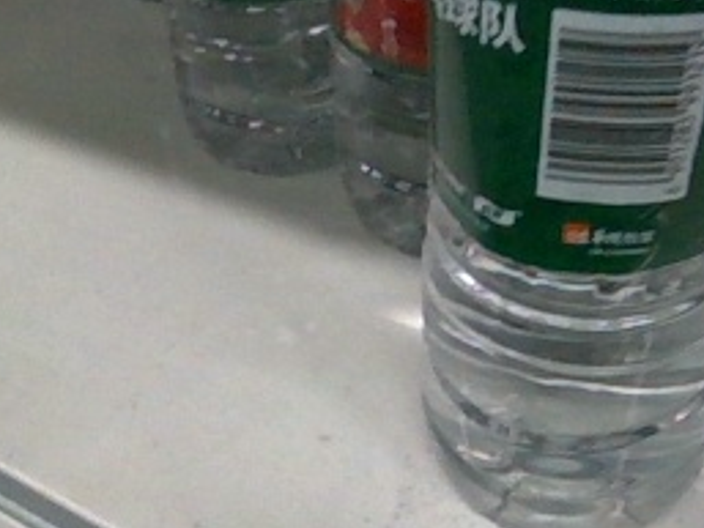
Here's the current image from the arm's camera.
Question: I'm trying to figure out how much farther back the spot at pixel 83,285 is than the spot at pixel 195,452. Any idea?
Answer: 4.6 cm

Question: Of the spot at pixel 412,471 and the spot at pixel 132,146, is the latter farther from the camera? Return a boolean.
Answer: true

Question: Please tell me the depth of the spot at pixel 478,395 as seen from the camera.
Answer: 20.8 cm

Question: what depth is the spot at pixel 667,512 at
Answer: 23.9 cm

